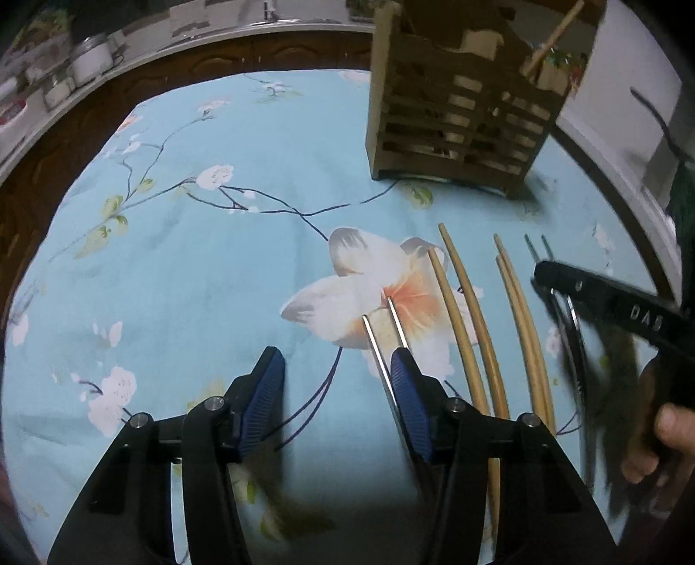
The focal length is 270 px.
Checking: how far is the steel chopsticks at pixel (374, 344) from my camera right now? No need to be exact. Reply in plain English.
About 132 mm.
How far away does the wooden holder at pixel (452, 112) sit from the point where this was shot? No need to be exact. Reply in plain English.
About 151 mm.
What's the camera's distance to the flowered tablecloth at pixel (196, 269)? No need to be exact. Reply in plain English.
Roughly 143 mm.
From the viewpoint of this shot, is pixel (447, 276) under 280 mm away?
Yes.
Pixel (224, 380) is less than 200 mm from camera, true?
Yes.
Which sits in front relative to the camera, pixel (550, 161) or pixel (392, 387)? Reply in plain English.
The nearer one is pixel (392, 387).
What's the range from the camera to pixel (463, 120)? No need to be exact. Reply in plain English.
Around 156 mm.
distance camera pixel (429, 242)
No need to be exact. Reply in plain English.
171 mm.
